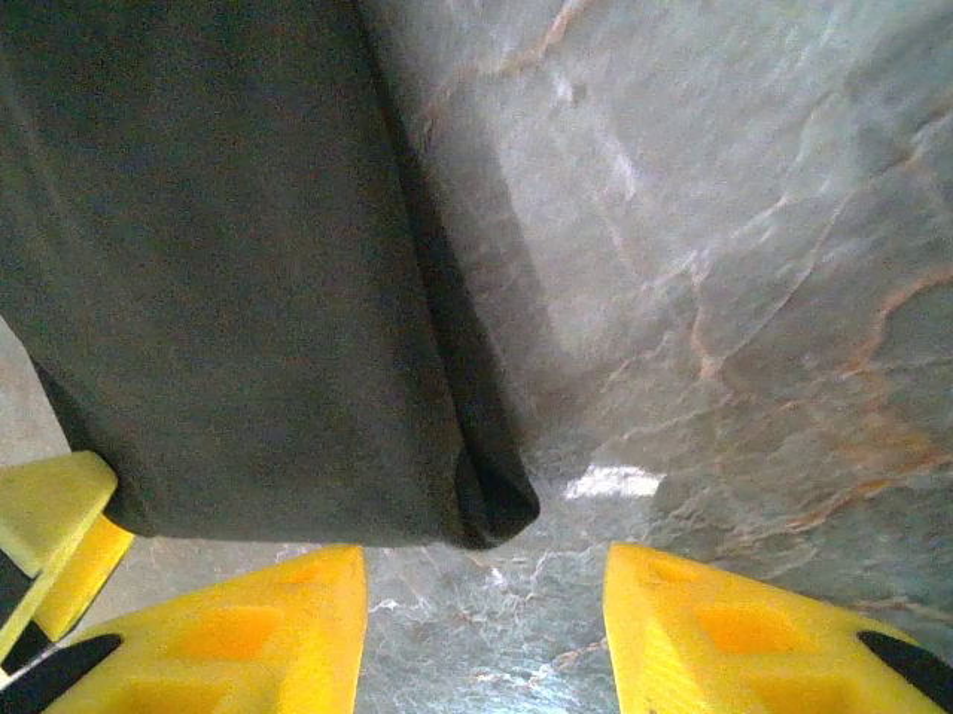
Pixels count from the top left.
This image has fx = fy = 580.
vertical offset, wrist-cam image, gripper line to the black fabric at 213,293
On the wrist cam picture, the black fabric at 213,293 is away from where the fingers aim, vertically, by 1 inch up.

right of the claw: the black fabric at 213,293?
No

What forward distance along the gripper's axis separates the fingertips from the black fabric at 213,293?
Along the tool axis, the black fabric at 213,293 sits beyond the tool tip by 2 inches.

